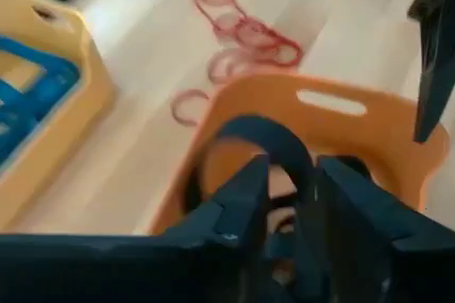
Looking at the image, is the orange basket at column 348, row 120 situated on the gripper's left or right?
Confirmed: right.

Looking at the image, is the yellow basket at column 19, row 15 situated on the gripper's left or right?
Confirmed: left.

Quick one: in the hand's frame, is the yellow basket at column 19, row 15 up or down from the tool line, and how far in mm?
Move 35 mm up.

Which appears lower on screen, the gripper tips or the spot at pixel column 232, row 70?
In the image, the gripper tips appear lower than the spot at pixel column 232, row 70.

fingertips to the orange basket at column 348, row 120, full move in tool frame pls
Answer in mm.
Move 52 mm right, 31 mm down and 130 mm forward.

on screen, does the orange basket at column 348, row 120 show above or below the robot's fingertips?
In the frame, the orange basket at column 348, row 120 is above the robot's fingertips.

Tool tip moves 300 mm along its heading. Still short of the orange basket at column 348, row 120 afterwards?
no

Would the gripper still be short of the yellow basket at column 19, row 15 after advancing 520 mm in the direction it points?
no

